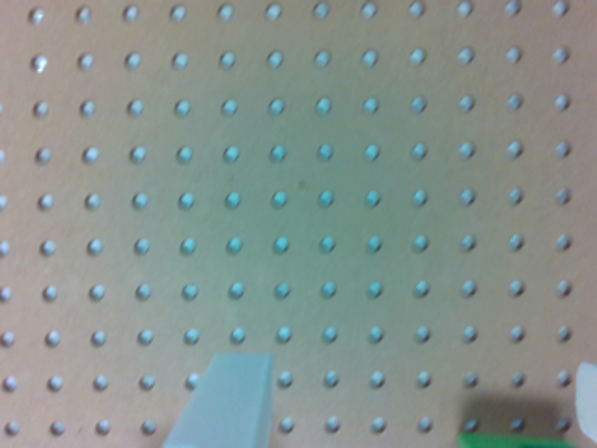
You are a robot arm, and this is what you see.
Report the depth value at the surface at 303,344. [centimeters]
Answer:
Around 31.3 cm.
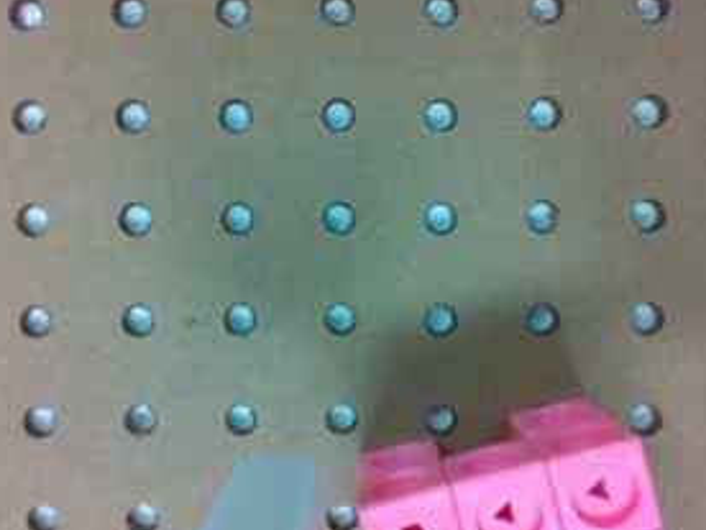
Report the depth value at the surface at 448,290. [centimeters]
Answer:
Around 19.4 cm.
